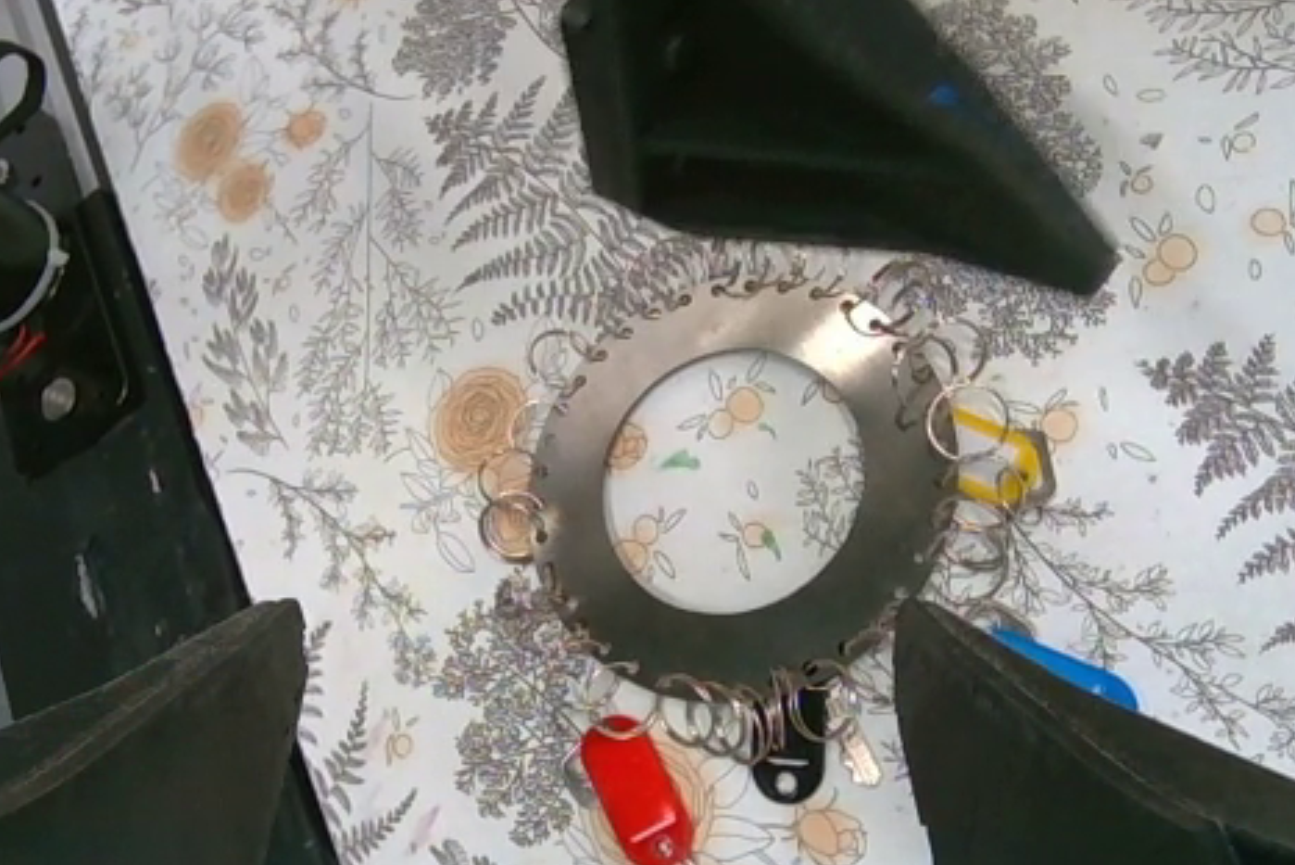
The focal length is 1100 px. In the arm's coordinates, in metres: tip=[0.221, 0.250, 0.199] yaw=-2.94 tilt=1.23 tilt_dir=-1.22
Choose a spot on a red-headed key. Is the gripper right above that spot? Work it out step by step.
Red-headed key: pixel (637, 794)
Spot straight below the gripper: (861, 749)
Gap right in the picture ~ -0.066 m
Gap up in the picture ~ -0.011 m
Picture right, in the arm's axes = (cos(yaw), sin(yaw)) = (cos(-2.94), sin(-2.94)) = (-0.980, -0.200)
Picture up, in the arm's axes = (-sin(yaw), cos(yaw)) = (0.200, -0.980)
Move = gap right * picture right + gap up * picture up = -0.066 * (-0.980, -0.200) + (-0.011) * (0.200, -0.980) = (0.062, 0.024) m
New position = tip + move = (0.221, 0.250) + (0.062, 0.024) = (0.283, 0.274) m
Length of the move = sqrt(0.062**2 + 0.024**2) = 0.066 m
Lined up (within 0.02 m)? 0.066 >= 0.02, so no
